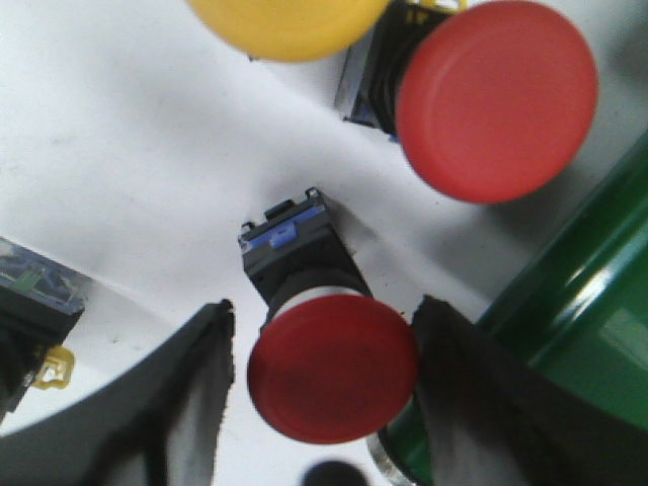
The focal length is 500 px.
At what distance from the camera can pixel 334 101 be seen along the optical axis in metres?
0.162

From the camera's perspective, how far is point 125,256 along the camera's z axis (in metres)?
0.169

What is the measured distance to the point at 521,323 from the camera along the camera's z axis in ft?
0.408

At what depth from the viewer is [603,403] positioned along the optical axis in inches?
5.13

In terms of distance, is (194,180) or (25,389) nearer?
(25,389)

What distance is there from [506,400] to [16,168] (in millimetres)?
151

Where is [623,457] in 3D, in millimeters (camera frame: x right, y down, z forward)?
(37, 29, 62)

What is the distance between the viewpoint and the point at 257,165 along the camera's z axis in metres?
0.165

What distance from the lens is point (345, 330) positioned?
0.104 meters

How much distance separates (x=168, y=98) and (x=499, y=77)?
10.3 centimetres

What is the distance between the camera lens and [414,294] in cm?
19.3

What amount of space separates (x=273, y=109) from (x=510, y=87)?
87mm

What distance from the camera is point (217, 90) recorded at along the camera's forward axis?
15.5 cm

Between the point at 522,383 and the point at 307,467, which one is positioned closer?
the point at 522,383

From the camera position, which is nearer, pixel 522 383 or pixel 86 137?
pixel 522 383

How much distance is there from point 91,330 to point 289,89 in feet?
0.357

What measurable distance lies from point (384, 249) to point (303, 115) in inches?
2.28

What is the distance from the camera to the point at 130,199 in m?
0.162

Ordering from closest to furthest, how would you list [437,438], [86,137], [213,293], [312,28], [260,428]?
[312,28] → [437,438] → [86,137] → [213,293] → [260,428]

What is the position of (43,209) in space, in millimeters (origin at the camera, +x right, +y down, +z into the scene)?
(-89, -4, 159)

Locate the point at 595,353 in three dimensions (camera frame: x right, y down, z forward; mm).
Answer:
(67, 33, 124)

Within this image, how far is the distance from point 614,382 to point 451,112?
0.088 metres

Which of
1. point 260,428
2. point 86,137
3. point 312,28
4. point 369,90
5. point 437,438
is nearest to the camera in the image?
point 312,28
